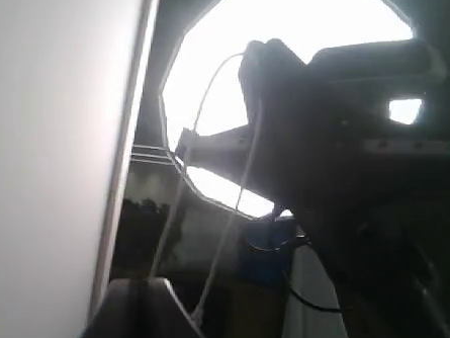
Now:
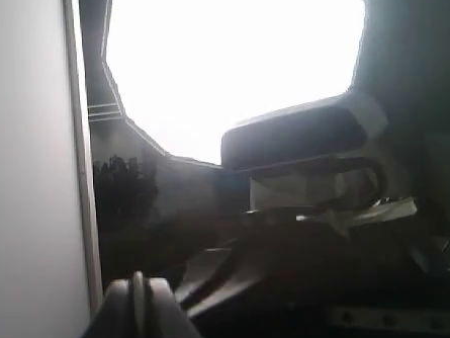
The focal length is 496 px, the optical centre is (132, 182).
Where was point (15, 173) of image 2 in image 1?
[53, 173]
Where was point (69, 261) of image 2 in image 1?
[80, 272]
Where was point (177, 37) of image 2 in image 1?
[232, 92]
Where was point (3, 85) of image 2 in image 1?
[62, 91]
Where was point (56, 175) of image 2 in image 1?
[88, 187]
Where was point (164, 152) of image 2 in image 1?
[195, 196]
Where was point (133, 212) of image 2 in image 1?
[153, 254]
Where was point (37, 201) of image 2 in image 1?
[66, 206]
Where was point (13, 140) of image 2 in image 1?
[59, 142]
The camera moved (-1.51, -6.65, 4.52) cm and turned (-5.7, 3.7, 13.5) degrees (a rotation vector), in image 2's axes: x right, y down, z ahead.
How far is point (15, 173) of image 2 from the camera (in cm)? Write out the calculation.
Same point in image 1: (53, 173)
Lens distortion: small
Without the rotation = (53, 173) rotated by (5.7, -3.7, -13.5) degrees = (14, 146)
Shift in y = 146 - 173 = -27 px
Pixels from centre = 146 - 182 = -36 px
Depth = (focal length × move down - pixels from centre × move ahead) / shift = (496 × (-6.65) - (-36) × 4.52) / (-27) = (-3298.4 - (-162.72)) / (-27) = -3135.68 / (-27) = 116.1 cm
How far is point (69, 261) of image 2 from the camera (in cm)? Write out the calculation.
Same point in image 1: (80, 272)
Lens distortion: small
Without the rotation = (80, 272) rotated by (5.7, -3.7, -13.5) degrees = (65, 236)
Shift in y = 236 - 261 = -25 px
Pixels from centre = 236 - 182 = 54 px
Depth = (focal length × move down - pixels from centre × move ahead) / shift = (496 × (-6.65) - 54 × 4.52) / (-25) = (-3298.4 - 244.08) / (-25) = -3542.48 / (-25) = 141.7 cm
